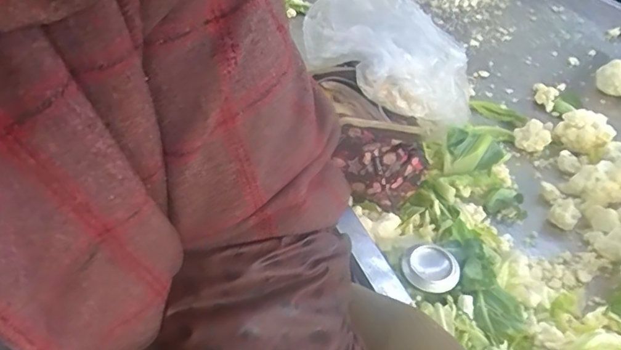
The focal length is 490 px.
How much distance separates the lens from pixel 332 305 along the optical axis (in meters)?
0.303

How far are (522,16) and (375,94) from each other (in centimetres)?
72.2

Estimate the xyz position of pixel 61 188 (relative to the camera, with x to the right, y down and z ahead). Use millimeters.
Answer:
(-91, 5, 180)

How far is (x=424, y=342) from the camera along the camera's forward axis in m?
0.342

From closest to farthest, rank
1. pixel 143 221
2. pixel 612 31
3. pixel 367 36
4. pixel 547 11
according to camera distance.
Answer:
pixel 143 221
pixel 367 36
pixel 612 31
pixel 547 11

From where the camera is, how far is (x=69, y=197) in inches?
7.23

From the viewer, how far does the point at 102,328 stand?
23.3cm

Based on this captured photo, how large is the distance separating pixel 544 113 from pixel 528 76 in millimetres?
144

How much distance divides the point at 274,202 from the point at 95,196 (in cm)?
11.3

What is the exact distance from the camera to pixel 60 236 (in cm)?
18.9

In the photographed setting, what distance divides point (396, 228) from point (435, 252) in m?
0.073

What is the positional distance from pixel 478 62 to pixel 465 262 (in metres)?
0.652

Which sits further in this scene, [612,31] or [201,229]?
[612,31]

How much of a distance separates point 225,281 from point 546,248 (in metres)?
0.554

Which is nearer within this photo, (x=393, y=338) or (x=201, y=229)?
(x=201, y=229)

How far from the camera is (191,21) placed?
206 millimetres

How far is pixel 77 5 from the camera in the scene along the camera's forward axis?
148 mm

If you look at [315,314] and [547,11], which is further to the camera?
[547,11]

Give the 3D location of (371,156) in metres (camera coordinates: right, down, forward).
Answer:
(0.077, -0.023, 0.627)

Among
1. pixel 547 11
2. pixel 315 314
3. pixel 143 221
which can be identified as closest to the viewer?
pixel 143 221

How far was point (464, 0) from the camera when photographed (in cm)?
129.7

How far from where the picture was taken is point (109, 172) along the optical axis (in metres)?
0.189

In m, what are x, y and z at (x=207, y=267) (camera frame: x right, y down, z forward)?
(-0.060, 0.053, 0.285)
